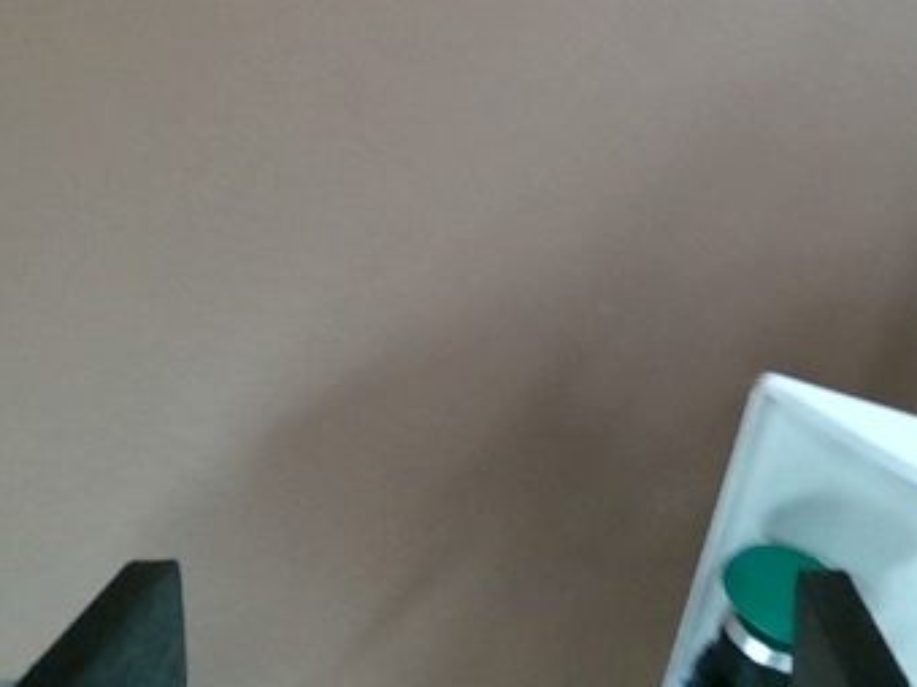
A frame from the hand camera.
Prompt: Is the green button to the gripper's left or to its right?
(A) right (B) left
Response: A

Prompt: How far is the green button beyond where the jaws currently end, along the gripper axis?
(A) 35mm (B) 64mm (C) 115mm
Response: C

